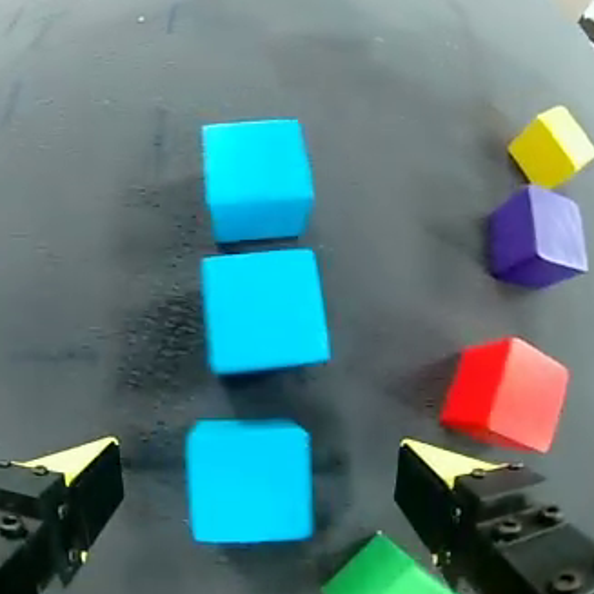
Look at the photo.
Would a person carrying the yellow cube at (553, 148) over to the blue cube at (258, 178) have to move it toward the right or the left side of the photo?
Left
If someone slid the yellow cube at (553, 148) over to the red cube at (507, 389), would it travel up or down in the frame?
Down
in the photo, does the blue cube at (258, 178) have to go down or up to get to the red cube at (507, 389)?
Down
Toward the blue cube at (258, 178), how far does the purple cube at (536, 229) need to go in each camera direction: left/right, up/down, forward/back? In m, please.
Left: 0.099m; up: 0.010m; back: 0.001m
Can you confirm whether the blue cube at (258, 178) is wider than 0.02m? (yes/no)
Yes
If you use the red cube at (507, 389) as a reference, is the blue cube at (258, 178) on the left or the right in the photo?
Left
